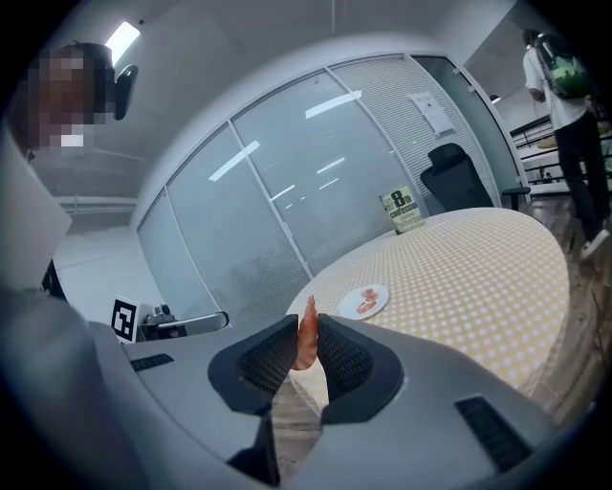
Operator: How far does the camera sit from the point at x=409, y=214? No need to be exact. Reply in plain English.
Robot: Measured from the camera, the point at x=409, y=214 is 684 millimetres away.
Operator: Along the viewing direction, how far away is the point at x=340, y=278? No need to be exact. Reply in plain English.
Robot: Looking through the camera, the point at x=340, y=278 is about 656 millimetres away.
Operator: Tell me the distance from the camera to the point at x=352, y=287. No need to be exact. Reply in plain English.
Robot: The photo places the point at x=352, y=287 at a depth of 511 millimetres.
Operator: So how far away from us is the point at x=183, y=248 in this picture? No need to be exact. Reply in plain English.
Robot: The point at x=183, y=248 appears at a camera distance of 1328 millimetres.
